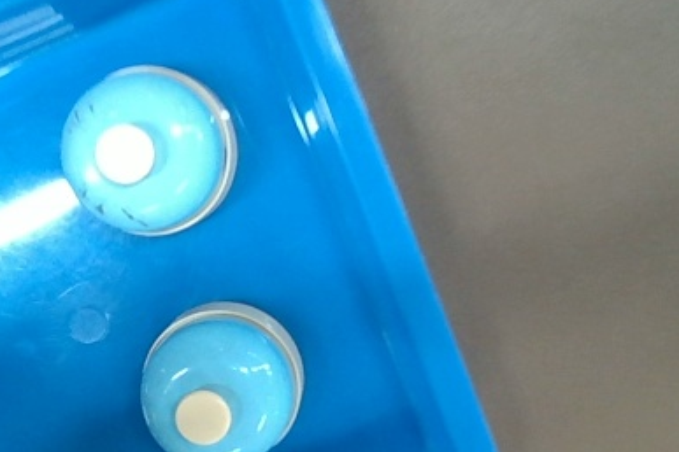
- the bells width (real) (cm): 6
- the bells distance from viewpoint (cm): 23
